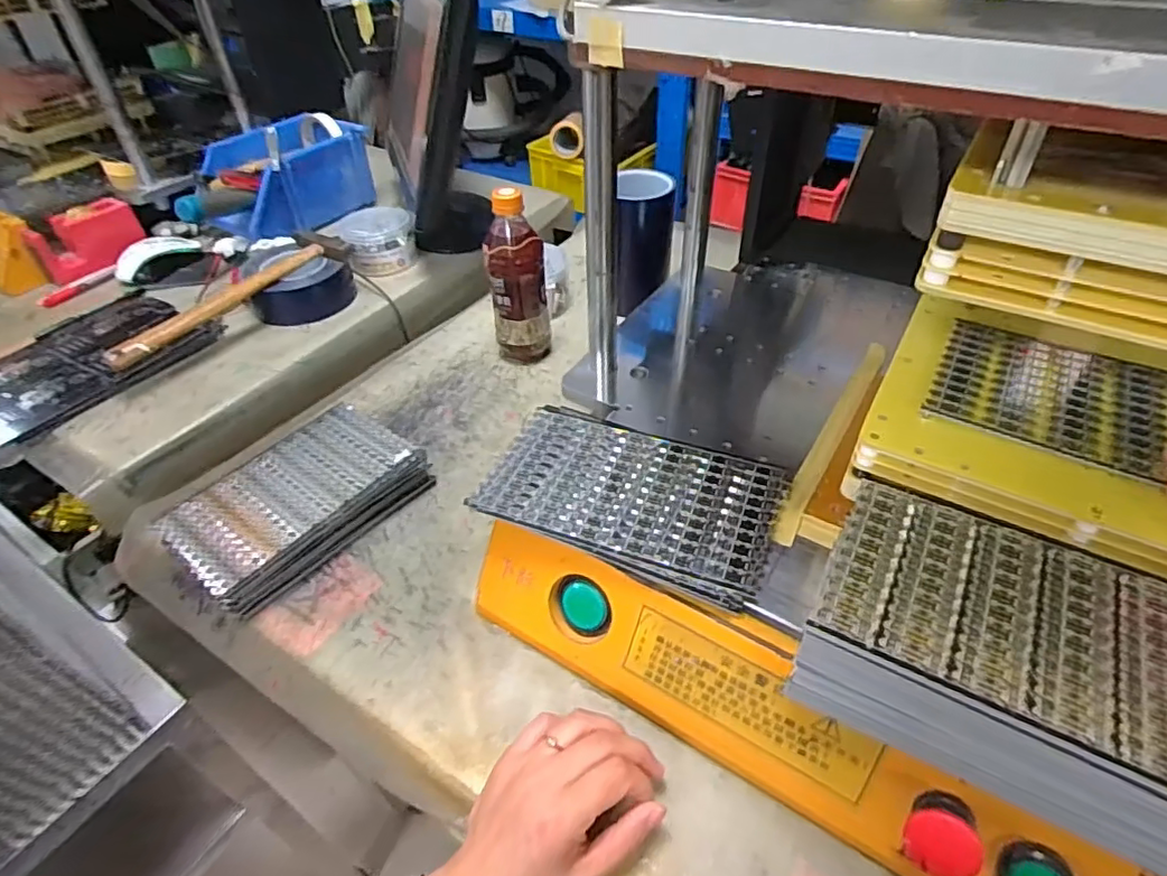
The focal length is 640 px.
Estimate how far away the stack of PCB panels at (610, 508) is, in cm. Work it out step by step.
Opposite edges: (508, 447), (770, 549)
True size ~ 20.3 cm
Apparent size = sqrt((770 - 508)**2 + (549 - 447)**2) = 281 px
Depth = focal length * true size / apparent size = 640 * 20.3 / 281 = 46.2 cm
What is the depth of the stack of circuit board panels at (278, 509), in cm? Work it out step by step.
Opposite edges: (189, 575), (401, 436)
True size ~ 22.7 cm
Apparent size = sqrt((401 - 189)**2 + (575 - 436)**2) = 254 px
Depth = focal length * true size / apparent size = 640 * 22.7 / 254 = 57.2 cm
